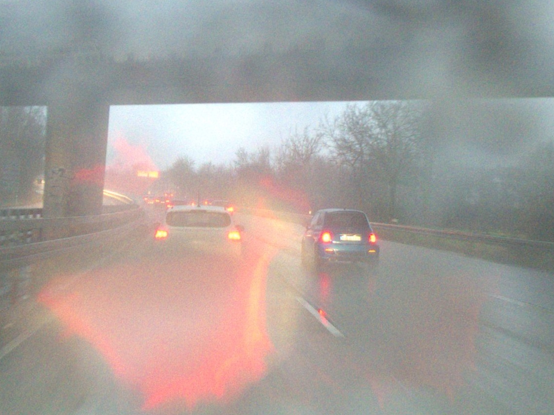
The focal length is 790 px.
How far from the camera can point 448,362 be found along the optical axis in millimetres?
8023

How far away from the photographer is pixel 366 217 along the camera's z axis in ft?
63.6

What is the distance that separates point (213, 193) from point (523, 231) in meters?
17.9

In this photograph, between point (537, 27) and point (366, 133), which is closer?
point (537, 27)

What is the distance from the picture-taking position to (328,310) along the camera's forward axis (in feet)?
63.2

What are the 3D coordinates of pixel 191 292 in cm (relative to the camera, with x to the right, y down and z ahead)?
(-146, 139, 1349)

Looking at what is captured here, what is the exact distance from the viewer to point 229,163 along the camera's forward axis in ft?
45.2

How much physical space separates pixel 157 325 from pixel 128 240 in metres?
1.47

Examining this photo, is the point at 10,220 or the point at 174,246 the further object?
the point at 10,220

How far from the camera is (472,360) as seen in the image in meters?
8.15

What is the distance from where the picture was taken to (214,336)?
1340 cm

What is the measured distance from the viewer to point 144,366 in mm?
13369

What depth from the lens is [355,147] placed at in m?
19.4

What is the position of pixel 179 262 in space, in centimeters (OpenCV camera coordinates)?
(-166, 91, 1349)

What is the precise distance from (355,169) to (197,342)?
742 cm

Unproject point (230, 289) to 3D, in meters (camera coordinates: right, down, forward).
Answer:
(-0.80, 1.35, 13.59)

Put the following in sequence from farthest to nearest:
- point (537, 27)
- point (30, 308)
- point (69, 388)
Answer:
1. point (537, 27)
2. point (30, 308)
3. point (69, 388)

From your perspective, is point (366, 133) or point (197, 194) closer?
point (197, 194)

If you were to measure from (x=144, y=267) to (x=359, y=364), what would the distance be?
6.53 metres

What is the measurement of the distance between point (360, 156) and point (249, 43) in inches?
147

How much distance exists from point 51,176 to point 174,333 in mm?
11123

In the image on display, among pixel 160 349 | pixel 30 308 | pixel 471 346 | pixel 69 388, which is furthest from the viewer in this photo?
pixel 160 349

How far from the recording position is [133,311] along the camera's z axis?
13.3m
